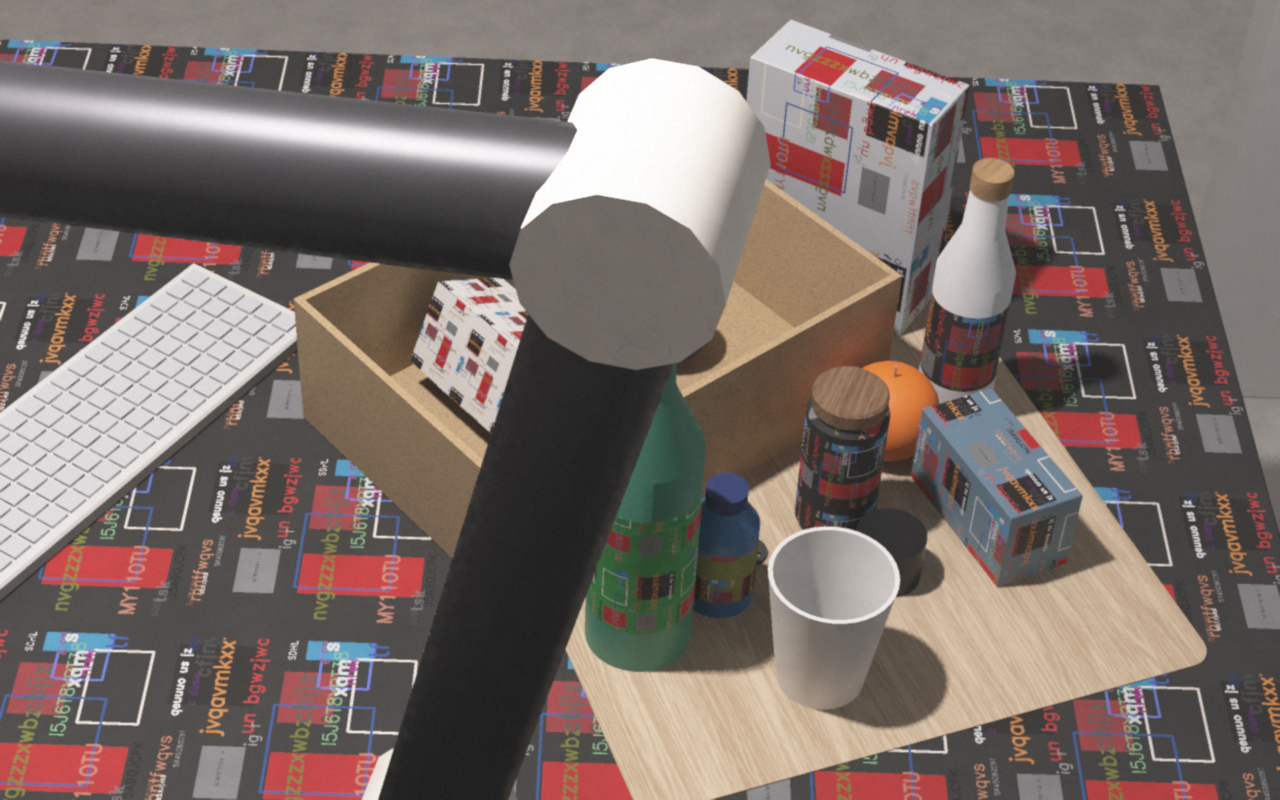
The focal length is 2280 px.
Taking depth into account, what's the distance between the cup at (x=832, y=591) and the bottle at (x=726, y=548)?
A. 8cm
B. 5cm
C. 4cm
-> A
How far from the box at (x=863, y=147) is the spot at pixel (x=990, y=700)?
A. 45cm
B. 25cm
C. 14cm
-> A
What's the camera's distance to the box at (x=863, y=147)?
A. 58cm
B. 102cm
C. 310cm
D. 177cm
-> D
What's nearer the camera in this picture, the spot at pixel (x=817, y=339) or the spot at pixel (x=580, y=51)?
A. the spot at pixel (x=580, y=51)
B. the spot at pixel (x=817, y=339)
-> B
